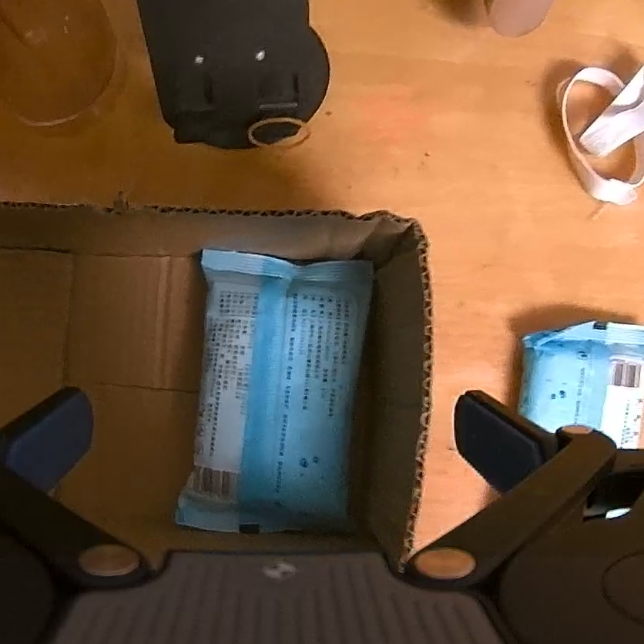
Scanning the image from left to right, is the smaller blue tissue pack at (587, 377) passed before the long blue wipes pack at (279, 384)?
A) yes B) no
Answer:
B)
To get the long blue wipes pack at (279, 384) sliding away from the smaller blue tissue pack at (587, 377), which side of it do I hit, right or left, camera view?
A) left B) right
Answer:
B)
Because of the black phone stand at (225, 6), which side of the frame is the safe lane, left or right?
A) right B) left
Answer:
A)
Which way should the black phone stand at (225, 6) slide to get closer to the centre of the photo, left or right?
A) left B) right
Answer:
B)
